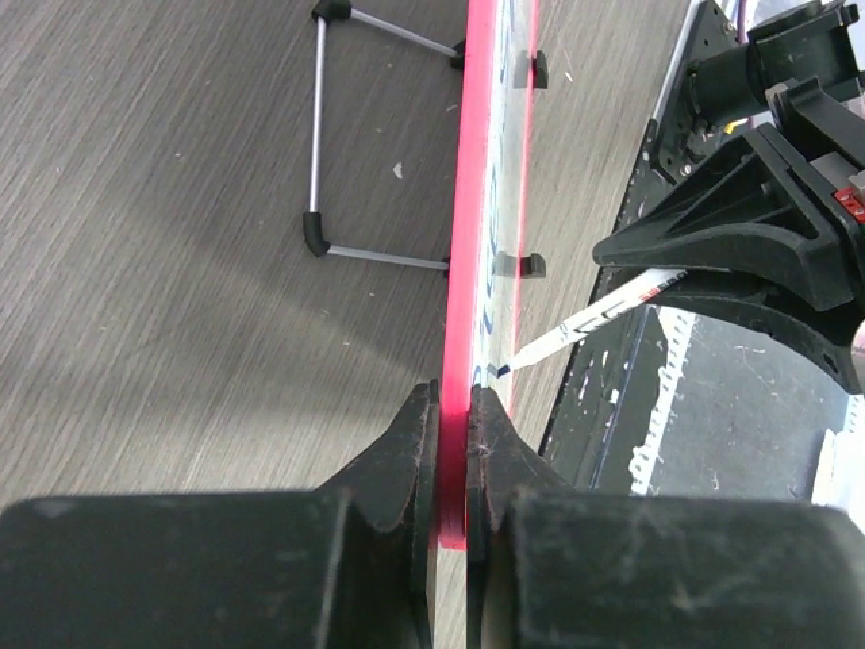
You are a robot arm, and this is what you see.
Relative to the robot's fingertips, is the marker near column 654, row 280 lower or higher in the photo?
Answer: Higher.
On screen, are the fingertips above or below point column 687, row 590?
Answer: Above.
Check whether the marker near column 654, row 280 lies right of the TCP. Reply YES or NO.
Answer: YES
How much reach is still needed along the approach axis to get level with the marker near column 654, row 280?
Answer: 85 mm.
